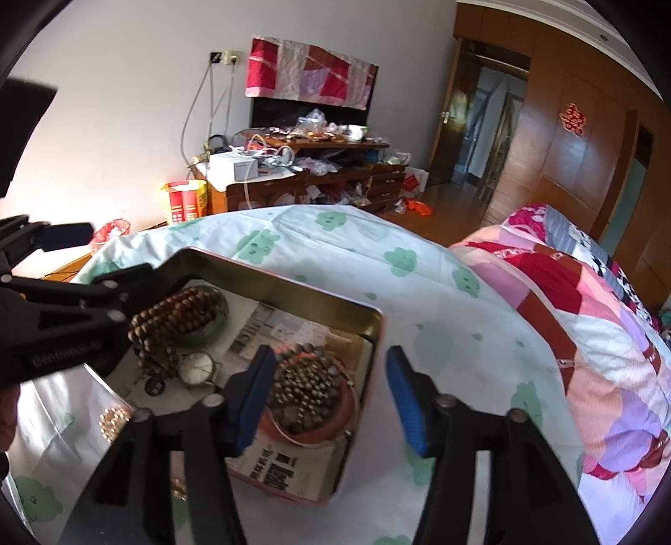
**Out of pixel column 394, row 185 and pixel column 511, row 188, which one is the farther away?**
pixel column 511, row 188

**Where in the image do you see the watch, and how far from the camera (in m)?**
column 196, row 369, 0.17 m

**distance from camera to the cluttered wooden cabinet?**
1.20 m

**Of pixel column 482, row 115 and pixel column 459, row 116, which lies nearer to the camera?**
pixel column 459, row 116

